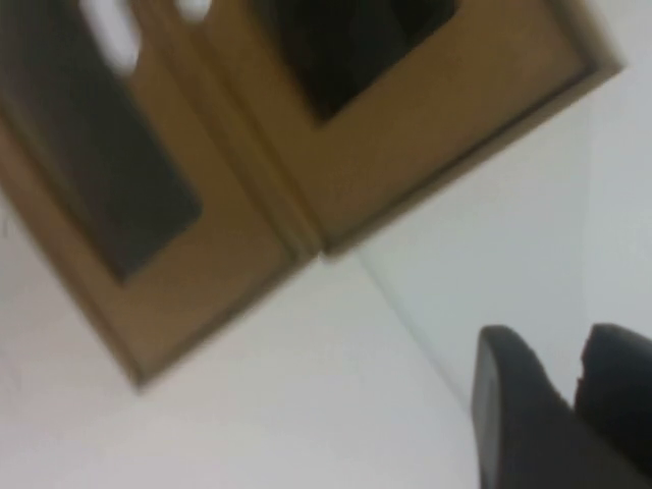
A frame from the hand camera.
Can you estimate how far point (419, 172) is from the box fronts at (205, 204)? Tell me briefly.

Roughly 11.0 cm.

Can you estimate how far point (152, 222) is from point (253, 322)? Tell me briefly.

Roughly 16.4 cm.

Can you estimate how far point (332, 381) is from point (199, 287)? Tell me briefly.

Roughly 21.7 cm.

Can you estimate how far point (145, 201) is from point (245, 292)? Tell me briefly.

Roughly 7.1 cm.

Estimate depth: the box fronts at (205, 204). Tell me briefly.

I'd say 30.7 cm.

